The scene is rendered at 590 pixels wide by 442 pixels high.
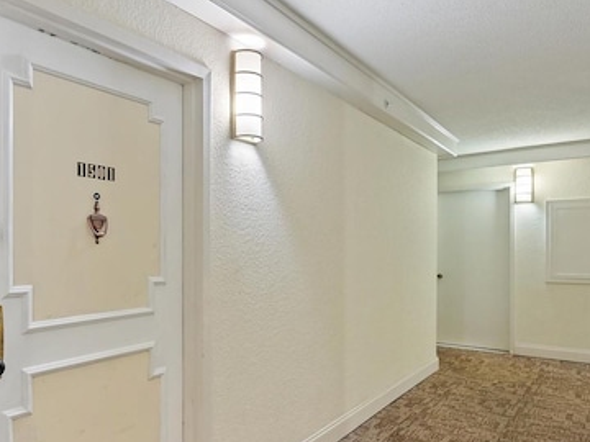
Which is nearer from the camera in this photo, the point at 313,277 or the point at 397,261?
the point at 313,277

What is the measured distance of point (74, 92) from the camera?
1.70 m

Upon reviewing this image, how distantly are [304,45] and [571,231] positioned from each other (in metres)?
4.31

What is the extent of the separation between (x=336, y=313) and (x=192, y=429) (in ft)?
4.50

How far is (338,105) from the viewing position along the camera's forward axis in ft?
10.9

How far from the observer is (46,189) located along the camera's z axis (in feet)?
5.25

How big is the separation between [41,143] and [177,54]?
2.26 feet

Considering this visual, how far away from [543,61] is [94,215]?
9.26 feet

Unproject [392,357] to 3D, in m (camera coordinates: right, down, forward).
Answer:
(0.78, 1.12, 4.09)

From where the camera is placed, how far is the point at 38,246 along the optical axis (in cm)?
157

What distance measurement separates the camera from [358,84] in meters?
3.26

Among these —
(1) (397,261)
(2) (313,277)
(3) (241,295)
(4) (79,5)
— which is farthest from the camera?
(1) (397,261)

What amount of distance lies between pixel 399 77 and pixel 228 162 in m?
1.71

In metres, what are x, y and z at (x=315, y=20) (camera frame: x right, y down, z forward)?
(0.09, -1.00, 2.64)

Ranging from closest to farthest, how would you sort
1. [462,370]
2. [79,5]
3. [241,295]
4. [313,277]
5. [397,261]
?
1. [79,5]
2. [241,295]
3. [313,277]
4. [397,261]
5. [462,370]

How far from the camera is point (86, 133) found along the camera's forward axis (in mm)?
1741

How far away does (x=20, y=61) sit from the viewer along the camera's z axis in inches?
60.3

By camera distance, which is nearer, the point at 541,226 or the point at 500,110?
the point at 500,110

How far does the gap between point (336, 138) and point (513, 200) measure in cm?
347

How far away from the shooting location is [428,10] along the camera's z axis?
256 cm

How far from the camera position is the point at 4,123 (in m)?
1.49

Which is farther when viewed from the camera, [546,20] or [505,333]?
[505,333]

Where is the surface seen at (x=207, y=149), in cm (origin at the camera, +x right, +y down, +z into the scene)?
(-38, -30, 215)
